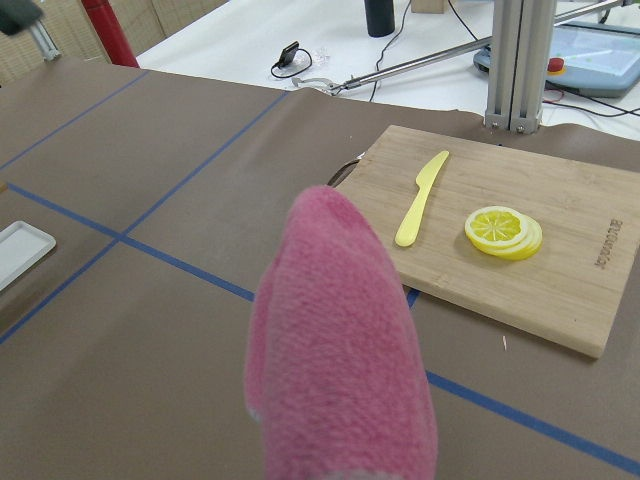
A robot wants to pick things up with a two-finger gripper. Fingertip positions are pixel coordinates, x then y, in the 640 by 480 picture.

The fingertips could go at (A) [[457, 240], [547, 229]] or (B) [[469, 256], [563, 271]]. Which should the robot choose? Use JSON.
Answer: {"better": "A", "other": "slips"}

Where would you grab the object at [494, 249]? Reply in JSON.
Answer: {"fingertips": [[455, 234], [551, 243]]}

